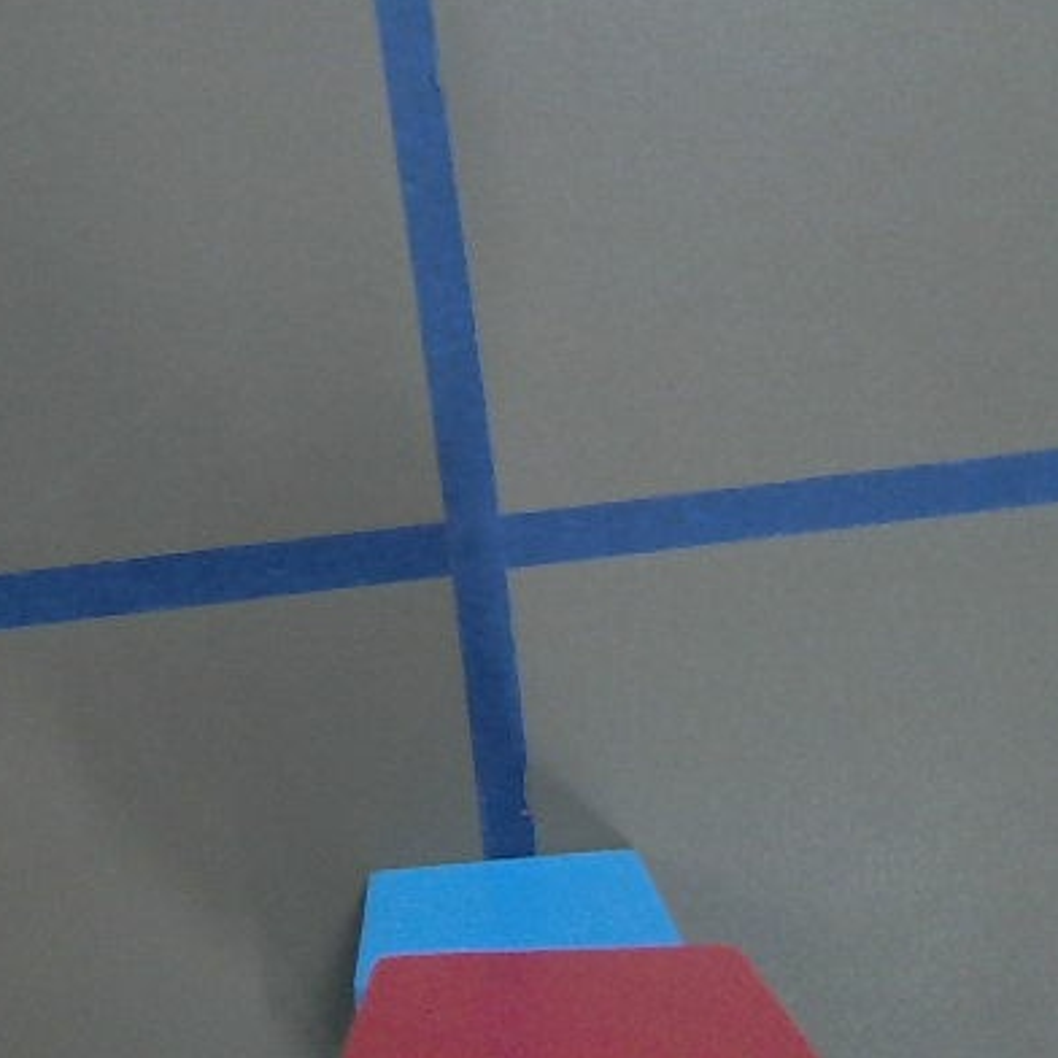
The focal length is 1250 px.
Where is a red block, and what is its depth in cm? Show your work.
Location: (641, 1048)
Endpoints: (346, 1047), (811, 1047)
Size in pixels = 811 - 346 = 465 px
Real size ≈ 5.1 cm
Distance from the camera = focal length × real size / size in pixels = 1250 × 5.1 / 465 = 13.7 cm
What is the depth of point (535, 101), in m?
0.226
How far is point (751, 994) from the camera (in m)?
0.148
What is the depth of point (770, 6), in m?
0.227
